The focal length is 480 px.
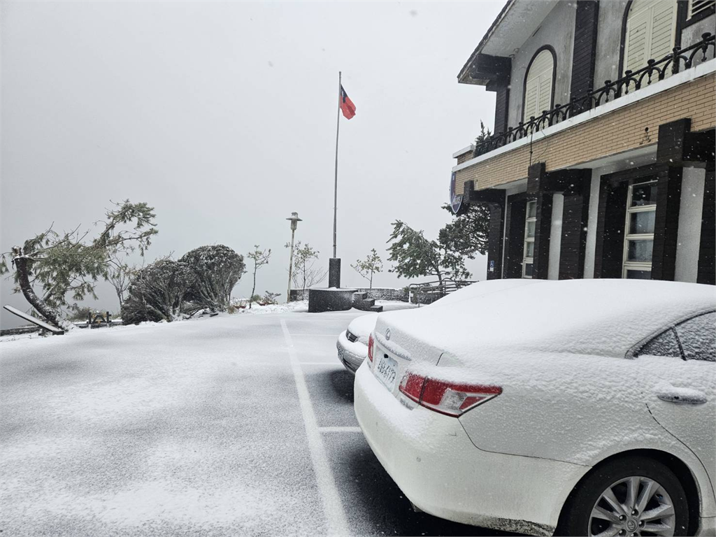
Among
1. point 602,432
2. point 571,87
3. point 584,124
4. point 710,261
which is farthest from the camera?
point 571,87

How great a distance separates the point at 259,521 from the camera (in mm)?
2744

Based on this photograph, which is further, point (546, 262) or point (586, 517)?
point (546, 262)

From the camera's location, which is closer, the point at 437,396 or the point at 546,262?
the point at 437,396

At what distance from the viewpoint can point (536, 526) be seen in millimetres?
2260

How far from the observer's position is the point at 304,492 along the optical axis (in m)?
3.12

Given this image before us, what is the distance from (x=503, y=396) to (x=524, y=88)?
13590 mm

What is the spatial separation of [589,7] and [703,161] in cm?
597

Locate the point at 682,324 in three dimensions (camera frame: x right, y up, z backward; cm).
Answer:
(175, -30, -257)

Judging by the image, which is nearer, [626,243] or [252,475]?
[252,475]

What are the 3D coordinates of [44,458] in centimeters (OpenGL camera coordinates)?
(-234, -141, -356)

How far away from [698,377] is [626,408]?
0.47m

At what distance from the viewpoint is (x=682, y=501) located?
7.61 feet

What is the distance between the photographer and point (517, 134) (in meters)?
13.0

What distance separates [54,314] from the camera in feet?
42.2

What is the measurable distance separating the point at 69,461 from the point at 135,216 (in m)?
16.8

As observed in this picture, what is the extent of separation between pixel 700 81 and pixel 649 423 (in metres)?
5.87

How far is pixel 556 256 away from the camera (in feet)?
38.8

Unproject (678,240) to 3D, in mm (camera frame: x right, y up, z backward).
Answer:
(5211, 449, -7762)

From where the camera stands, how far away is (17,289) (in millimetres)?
15742

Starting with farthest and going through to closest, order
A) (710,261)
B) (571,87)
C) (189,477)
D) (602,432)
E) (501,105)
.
(501,105)
(571,87)
(710,261)
(189,477)
(602,432)

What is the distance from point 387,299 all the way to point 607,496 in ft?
70.5

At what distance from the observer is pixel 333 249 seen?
2114cm
